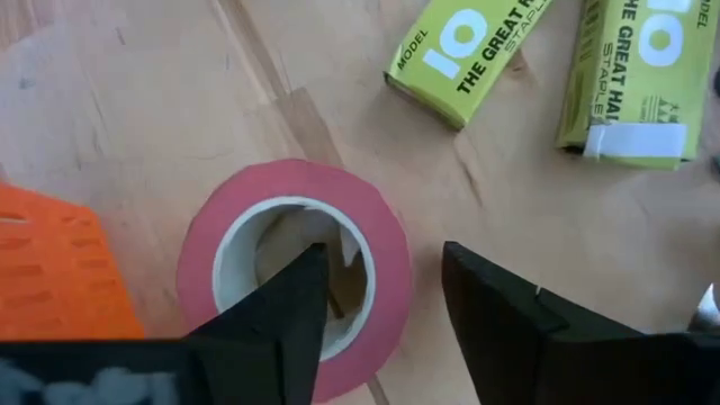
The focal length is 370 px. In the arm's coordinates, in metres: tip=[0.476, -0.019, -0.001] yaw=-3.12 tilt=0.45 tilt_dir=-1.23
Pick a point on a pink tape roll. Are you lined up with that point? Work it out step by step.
Pink tape roll: pixel (284, 183)
Going straight down, the gripper lands at: (394, 265)
Offset right in the image ≈ -0.028 m
Offset up in the image ≈ 0.023 m
Image right, in the arm's axes = (cos(yaw), sin(yaw)) = (cos(-3.12), sin(-3.12)) = (-1.000, -0.022)
Image up, in the arm's axes = (-sin(yaw), cos(yaw)) = (0.022, -1.000)
Move = offset right * image right + offset up * image up = -0.028 * (-1.000, -0.022) + 0.023 * (0.022, -1.000) = (0.029, -0.022) m
Target = tip + move = (0.476, -0.019) + (0.029, -0.022) = (0.505, -0.041) m
Length of the move = sqrt(0.029^2 + (-0.022)^2) = 0.036 m
Lined up (within 0.02 m)? 0.036 >= 0.02, so no
